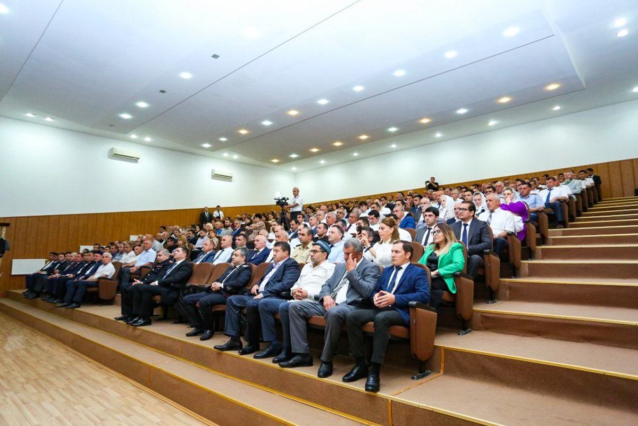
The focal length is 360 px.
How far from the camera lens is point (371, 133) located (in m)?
7.57

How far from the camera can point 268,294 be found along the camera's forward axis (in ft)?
8.78

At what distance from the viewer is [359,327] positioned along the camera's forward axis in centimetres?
191

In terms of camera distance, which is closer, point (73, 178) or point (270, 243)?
point (270, 243)

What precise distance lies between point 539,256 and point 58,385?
401cm

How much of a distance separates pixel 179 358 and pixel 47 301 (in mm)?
3902

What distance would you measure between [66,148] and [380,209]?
21.5 feet

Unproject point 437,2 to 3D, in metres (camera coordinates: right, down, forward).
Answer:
(1.15, -2.04, 3.46)

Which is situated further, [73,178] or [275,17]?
[73,178]

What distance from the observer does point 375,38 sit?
4.00 m

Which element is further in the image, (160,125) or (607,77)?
(160,125)

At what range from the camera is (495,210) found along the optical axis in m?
3.36

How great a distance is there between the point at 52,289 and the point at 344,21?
18.5 feet

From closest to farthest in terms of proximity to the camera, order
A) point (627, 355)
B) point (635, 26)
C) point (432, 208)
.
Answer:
point (627, 355) → point (432, 208) → point (635, 26)

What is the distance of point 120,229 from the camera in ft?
26.0

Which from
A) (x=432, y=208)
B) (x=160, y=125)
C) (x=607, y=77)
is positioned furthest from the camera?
(x=160, y=125)

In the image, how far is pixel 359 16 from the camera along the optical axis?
11.9ft

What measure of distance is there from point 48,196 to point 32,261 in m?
1.29

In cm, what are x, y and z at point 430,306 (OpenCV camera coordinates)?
(63, 52, 199)

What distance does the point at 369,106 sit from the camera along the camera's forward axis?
6.02 meters

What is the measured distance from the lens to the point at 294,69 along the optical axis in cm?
468

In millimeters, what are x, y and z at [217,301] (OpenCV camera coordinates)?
(-847, 740, 2977)

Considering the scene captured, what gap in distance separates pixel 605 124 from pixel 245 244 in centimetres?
740
